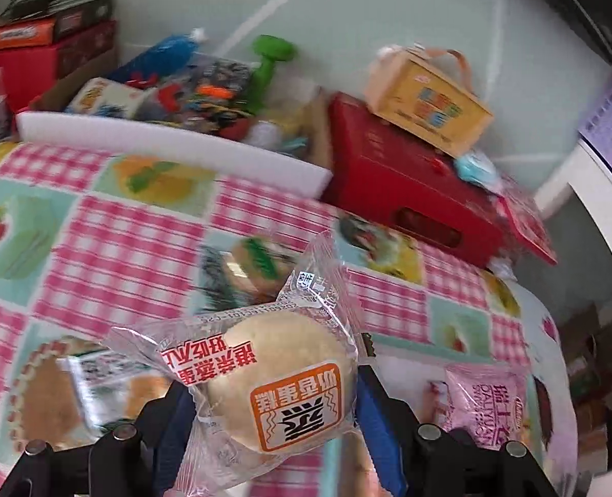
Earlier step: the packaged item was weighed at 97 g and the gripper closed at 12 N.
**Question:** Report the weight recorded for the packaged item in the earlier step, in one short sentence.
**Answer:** The packaged item weighed 97 g.

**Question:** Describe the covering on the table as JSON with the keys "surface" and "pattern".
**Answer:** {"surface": "tablecloth", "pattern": "checks and fruit pictures"}

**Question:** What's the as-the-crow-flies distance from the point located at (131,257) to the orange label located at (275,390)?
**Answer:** approximately 205 mm

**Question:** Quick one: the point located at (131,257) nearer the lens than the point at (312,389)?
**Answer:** no

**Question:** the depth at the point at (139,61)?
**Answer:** approximately 431 mm

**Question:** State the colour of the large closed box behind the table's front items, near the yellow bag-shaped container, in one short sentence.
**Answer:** The box is red.

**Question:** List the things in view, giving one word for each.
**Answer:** Bun, wrapper, gripper, tablecloth, boxes, packets

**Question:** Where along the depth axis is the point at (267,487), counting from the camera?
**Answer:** approximately 174 mm

